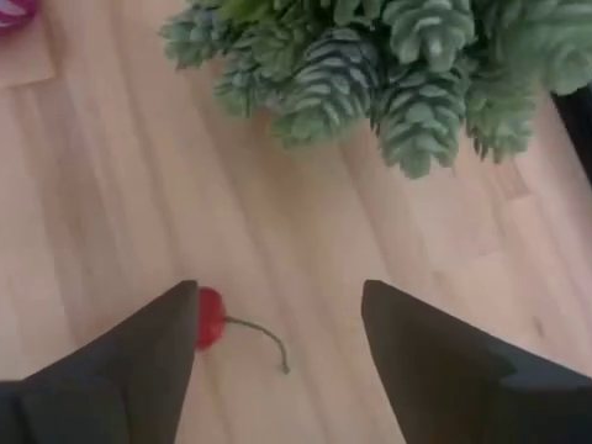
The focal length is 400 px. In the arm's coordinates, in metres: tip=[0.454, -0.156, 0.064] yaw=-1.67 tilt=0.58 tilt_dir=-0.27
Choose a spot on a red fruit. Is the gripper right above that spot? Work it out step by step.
Red fruit: at (211, 304)
Spot straight below the gripper: (254, 298)
Gap right in the image ≈ -0.019 m
Gap up in the image ≈ -0.003 m
Image right, in the arm's axes = (cos(yaw), sin(yaw)) = (cos(-1.67), sin(-1.67)) = (-0.099, -0.995)
Image up, in the arm's axes = (-sin(yaw), cos(yaw)) = (0.995, -0.099)
Move = gap right × image right + gap up × image up = -0.019 × (-0.099, -0.995) + (-0.003) × (0.995, -0.099) = (-0.001, 0.019) m
New position = tip + move = (0.454, -0.156) + (-0.001, 0.019) = (0.453, -0.137) m
Length of the move = √((-0.001)² + 0.019²) = 0.019 m
Lined up (within 0.02 m)? 0.019 < 0.02, so yes
